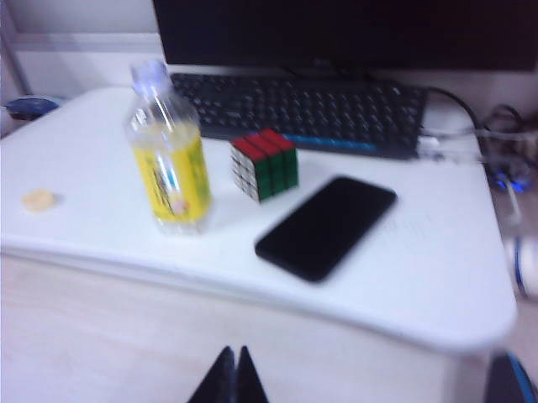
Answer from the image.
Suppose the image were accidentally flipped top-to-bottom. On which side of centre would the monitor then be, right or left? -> right
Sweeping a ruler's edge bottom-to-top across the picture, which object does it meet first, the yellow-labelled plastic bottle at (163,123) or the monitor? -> the yellow-labelled plastic bottle
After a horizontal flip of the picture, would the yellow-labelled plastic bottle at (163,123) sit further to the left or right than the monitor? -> right
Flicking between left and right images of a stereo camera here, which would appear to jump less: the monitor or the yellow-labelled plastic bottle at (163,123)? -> the monitor
